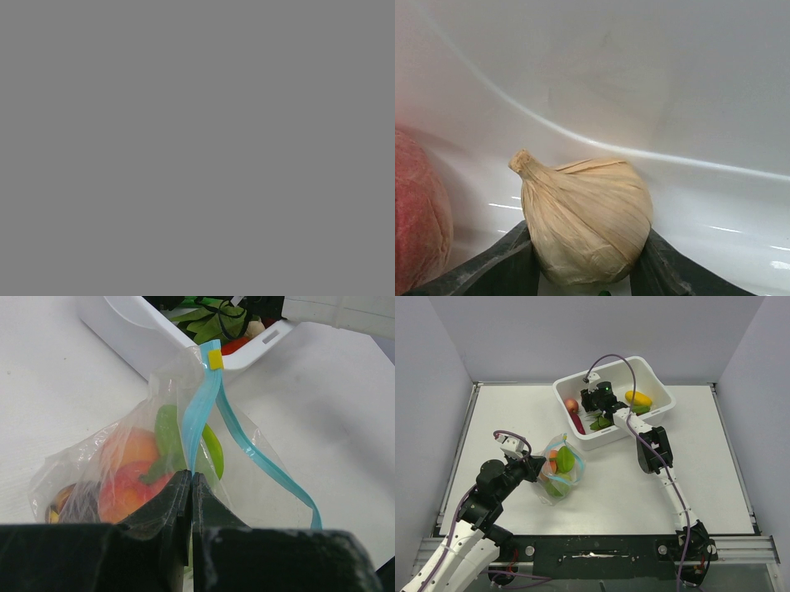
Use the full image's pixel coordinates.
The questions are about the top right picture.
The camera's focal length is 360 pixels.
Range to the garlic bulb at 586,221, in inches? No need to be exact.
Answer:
4 in
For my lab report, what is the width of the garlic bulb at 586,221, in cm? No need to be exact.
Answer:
4 cm
